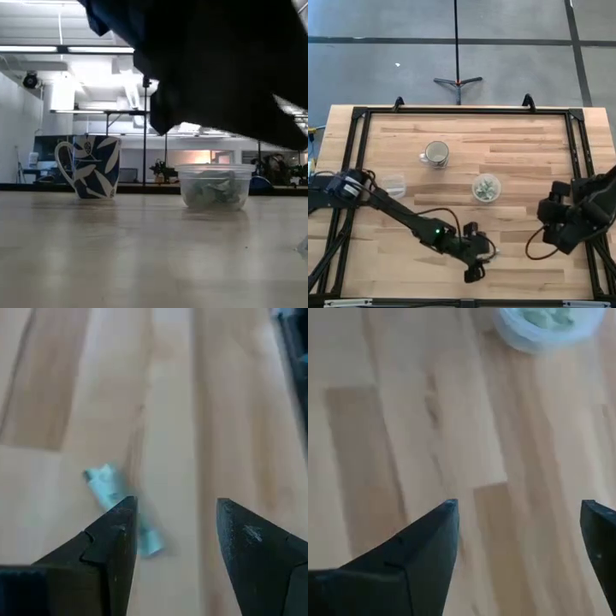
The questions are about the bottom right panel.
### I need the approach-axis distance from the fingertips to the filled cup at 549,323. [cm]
16.1 cm

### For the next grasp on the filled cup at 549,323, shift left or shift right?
right

